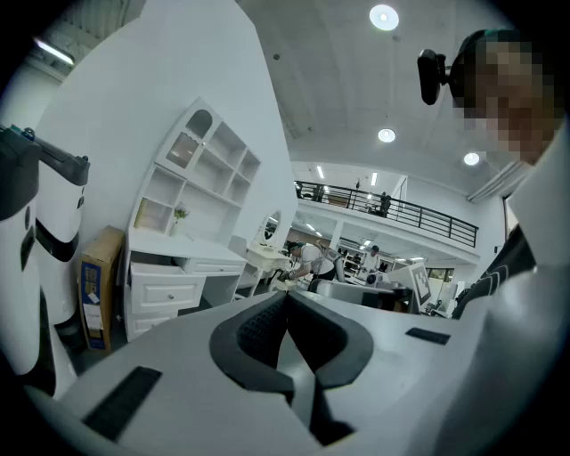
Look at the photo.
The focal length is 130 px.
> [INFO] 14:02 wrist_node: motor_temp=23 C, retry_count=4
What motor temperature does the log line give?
23 C
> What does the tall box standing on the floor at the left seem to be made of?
Brown cardboard
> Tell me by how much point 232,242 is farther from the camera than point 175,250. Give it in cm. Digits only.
111
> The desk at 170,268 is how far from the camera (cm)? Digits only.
75
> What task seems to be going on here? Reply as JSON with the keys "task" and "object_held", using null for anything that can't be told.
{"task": null, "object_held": null}
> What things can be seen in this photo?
There is a black gripper, white furniture with shelves and drawers, a tall box, a small plant, a balcony with a railing, ceiling lights, and a few people.
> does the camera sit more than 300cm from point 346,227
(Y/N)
Y
